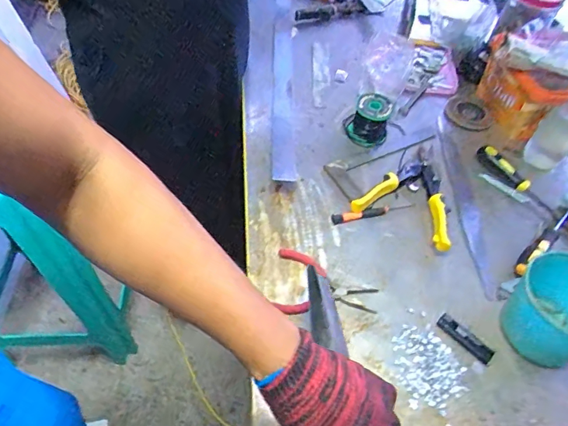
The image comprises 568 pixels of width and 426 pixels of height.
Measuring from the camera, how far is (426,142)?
0.84 metres

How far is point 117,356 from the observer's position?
1280 millimetres

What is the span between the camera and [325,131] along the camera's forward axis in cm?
85.1

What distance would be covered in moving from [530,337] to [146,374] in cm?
104.4

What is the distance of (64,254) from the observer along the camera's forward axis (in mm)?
956

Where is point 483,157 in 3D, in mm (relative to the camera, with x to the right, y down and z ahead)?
(365, -101, 805)

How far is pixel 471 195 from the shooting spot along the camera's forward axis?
75.8cm

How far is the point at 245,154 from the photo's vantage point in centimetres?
80.5

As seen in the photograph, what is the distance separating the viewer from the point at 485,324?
0.61 m

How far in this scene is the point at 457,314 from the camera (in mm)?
621

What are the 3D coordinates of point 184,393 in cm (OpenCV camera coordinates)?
(-28.1, 51.2, 125.0)

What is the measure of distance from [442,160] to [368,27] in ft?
1.43

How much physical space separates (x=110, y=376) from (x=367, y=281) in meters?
0.94

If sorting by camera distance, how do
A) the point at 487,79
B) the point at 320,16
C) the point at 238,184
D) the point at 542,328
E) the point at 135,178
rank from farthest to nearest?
1. the point at 320,16
2. the point at 487,79
3. the point at 238,184
4. the point at 542,328
5. the point at 135,178

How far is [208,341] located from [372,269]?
81.2cm

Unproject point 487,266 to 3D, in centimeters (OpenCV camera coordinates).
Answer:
(31.0, 8.1, 67.3)

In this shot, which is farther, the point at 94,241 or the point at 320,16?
the point at 320,16

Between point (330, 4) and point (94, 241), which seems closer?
point (94, 241)

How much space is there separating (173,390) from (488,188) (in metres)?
0.99

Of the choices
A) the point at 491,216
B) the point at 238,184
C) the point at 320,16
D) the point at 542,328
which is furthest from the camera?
the point at 320,16

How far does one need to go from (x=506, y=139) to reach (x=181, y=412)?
106.5 centimetres

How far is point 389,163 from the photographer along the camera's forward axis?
802 millimetres
